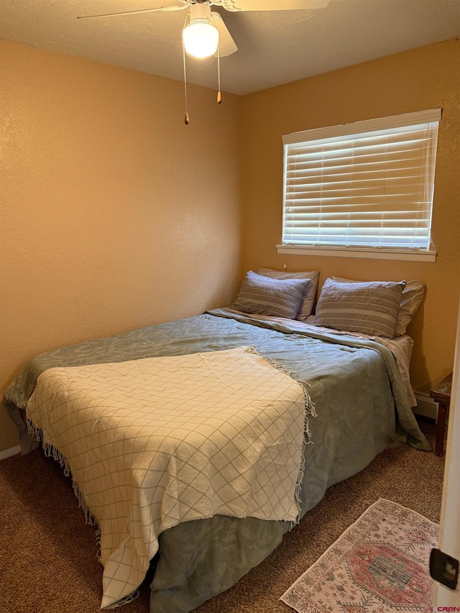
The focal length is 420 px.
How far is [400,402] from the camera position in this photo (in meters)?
2.51

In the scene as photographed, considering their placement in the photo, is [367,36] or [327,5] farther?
[367,36]

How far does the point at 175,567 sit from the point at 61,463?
0.96 metres

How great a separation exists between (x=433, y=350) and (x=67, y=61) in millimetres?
2955

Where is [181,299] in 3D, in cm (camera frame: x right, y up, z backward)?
(-39, 6, -343)

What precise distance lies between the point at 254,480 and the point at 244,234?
2554mm

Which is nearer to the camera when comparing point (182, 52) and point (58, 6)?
point (58, 6)

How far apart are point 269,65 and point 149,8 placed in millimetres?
1200

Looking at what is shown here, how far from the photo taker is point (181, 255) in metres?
3.37

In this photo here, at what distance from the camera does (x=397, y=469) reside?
2.38 metres

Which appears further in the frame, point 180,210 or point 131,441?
point 180,210

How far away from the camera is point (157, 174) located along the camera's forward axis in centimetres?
314

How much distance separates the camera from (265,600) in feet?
5.24

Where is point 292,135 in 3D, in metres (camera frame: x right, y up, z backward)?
(0.49, 1.34, -3.32)

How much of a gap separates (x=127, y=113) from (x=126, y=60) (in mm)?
324

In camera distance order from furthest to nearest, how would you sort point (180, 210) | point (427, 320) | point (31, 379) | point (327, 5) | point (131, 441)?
point (180, 210)
point (427, 320)
point (31, 379)
point (327, 5)
point (131, 441)

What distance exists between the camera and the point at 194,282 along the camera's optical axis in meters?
3.49

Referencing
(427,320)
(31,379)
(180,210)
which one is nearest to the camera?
(31,379)

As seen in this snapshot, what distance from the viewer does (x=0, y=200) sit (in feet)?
8.00

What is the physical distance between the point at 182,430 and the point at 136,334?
1.45 m

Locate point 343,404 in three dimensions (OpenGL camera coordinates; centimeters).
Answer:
(58, -50, -216)

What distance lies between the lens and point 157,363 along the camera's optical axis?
2.31 meters

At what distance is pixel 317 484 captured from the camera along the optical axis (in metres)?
1.99
